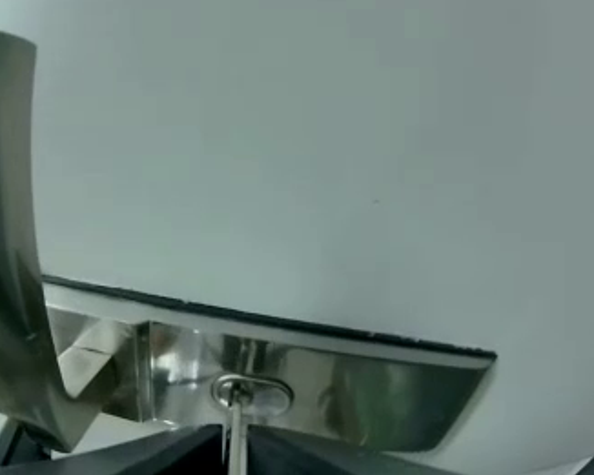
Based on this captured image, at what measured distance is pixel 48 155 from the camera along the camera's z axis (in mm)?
96

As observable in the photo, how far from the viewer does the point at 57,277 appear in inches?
4.16

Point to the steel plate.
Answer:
(394,395)

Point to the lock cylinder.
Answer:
(250, 392)

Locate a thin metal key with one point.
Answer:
(232, 461)

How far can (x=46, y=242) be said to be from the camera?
10.2 cm

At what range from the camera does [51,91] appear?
9.2 cm
